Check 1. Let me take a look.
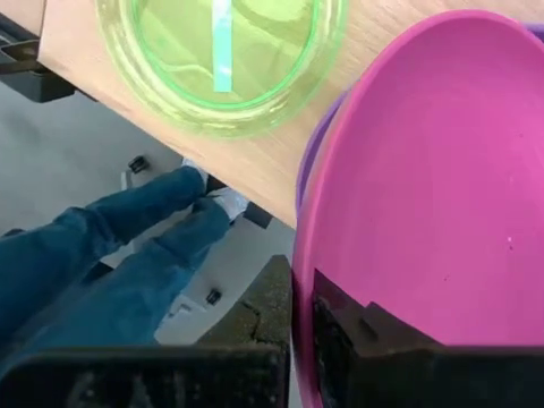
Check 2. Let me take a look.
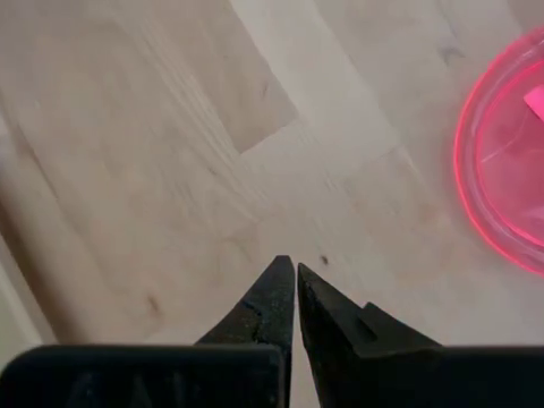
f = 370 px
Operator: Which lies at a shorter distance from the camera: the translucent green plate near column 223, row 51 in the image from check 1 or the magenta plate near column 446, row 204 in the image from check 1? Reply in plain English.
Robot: The magenta plate is the nearer one.
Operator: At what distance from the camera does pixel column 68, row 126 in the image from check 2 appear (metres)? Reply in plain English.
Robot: Close to 0.271 metres.
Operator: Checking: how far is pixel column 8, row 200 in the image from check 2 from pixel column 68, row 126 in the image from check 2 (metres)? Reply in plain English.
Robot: Around 0.080 metres.
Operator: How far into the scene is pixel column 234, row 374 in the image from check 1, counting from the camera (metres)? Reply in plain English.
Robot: 0.035 metres or so.
